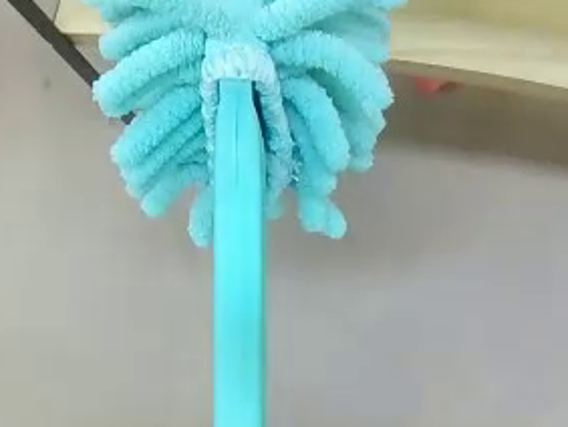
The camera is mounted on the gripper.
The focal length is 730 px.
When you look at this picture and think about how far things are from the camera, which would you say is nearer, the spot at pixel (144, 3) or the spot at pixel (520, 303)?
the spot at pixel (144, 3)
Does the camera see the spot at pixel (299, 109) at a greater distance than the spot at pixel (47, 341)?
no
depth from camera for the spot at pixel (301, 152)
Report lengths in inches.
about 5.8 inches
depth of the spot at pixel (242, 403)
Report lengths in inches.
about 4.7 inches
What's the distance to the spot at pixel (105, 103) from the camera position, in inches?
about 5.3 inches
